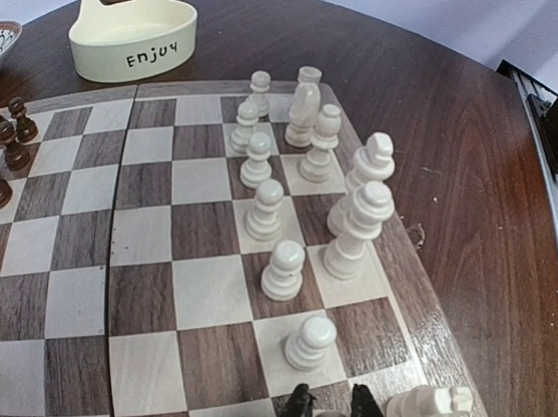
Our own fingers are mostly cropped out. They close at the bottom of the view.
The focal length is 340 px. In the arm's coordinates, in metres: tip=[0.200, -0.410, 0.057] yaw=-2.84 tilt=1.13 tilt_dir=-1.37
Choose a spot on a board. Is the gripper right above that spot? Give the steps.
Board: pixel (141, 332)
Where the gripper would land: (320, 409)
Offset right in the image ≈ -0.069 m
Offset up in the image ≈ 0.019 m
Image right, in the arm's axes = (cos(yaw), sin(yaw)) = (cos(-2.84), sin(-2.84)) = (-0.955, -0.297)
Image up, in the arm's axes = (-sin(yaw), cos(yaw)) = (0.297, -0.955)
Move = offset right * image right + offset up * image up = -0.069 * (-0.955, -0.297) + 0.019 * (0.297, -0.955) = (0.072, 0.002) m
Goal = tip + move = (0.200, -0.410) + (0.072, 0.002) = (0.272, -0.408) m
Length of the move = sqrt(0.072^2 + 0.002^2) = 0.072 m
Lined up (within 0.02 m)? 0.072 >= 0.02, so no
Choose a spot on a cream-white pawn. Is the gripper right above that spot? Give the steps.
Cream-white pawn: pixel (315, 167)
Where the gripper would land: (320, 409)
Offset right in the image ≈ -0.008 m
Offset up in the image ≈ 0.115 m
Image right, in the arm's axes = (cos(yaw), sin(yaw)) = (cos(-2.84), sin(-2.84)) = (-0.955, -0.297)
Image up, in the arm's axes = (-sin(yaw), cos(yaw)) = (0.297, -0.955)
Move = offset right * image right + offset up * image up = -0.008 * (-0.955, -0.297) + 0.115 * (0.297, -0.955) = (0.042, -0.107) m
Goal = tip + move = (0.200, -0.410) + (0.042, -0.107) = (0.242, -0.517) m
Length of the move = sqrt(0.042^2 + (-0.107)^2) = 0.115 m
Lined up (within 0.02 m)? 0.115 >= 0.02, so no
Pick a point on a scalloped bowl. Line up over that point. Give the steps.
Scalloped bowl: pixel (138, 39)
Where the gripper would land: (320, 409)
Offset right in the image ≈ -0.164 m
Offset up in the image ≈ 0.234 m
Image right, in the arm's axes = (cos(yaw), sin(yaw)) = (cos(-2.84), sin(-2.84)) = (-0.955, -0.297)
Image up, in the arm's axes = (-sin(yaw), cos(yaw)) = (0.297, -0.955)
Move = offset right * image right + offset up * image up = -0.164 * (-0.955, -0.297) + 0.234 * (0.297, -0.955) = (0.226, -0.175) m
Goal = tip + move = (0.200, -0.410) + (0.226, -0.175) = (0.426, -0.585) m
Length of the move = sqrt(0.226^2 + (-0.175)^2) = 0.286 m
Lined up to begin with (within 0.02 m)? 0.286 >= 0.02, so no
